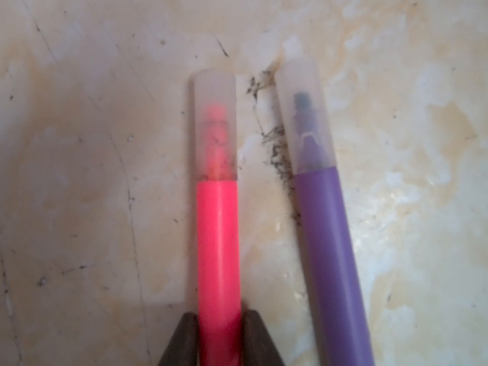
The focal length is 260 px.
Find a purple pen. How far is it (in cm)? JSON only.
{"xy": [348, 363], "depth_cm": 8.5}
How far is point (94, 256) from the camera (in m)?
0.10
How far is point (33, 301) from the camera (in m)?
0.10
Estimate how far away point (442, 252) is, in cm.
9.4
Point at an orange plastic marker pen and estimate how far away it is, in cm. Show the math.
Pixel: (222, 146)
Opposite edges: (197, 241), (238, 240)
Span in the image = √((238 - 197)² + (241 - 240)²) = 41 px
Actual span ≈ 1.4 cm
Depth = focal length · actual span / span in the image = 260 · 1.4 / 41 = 8.9 cm
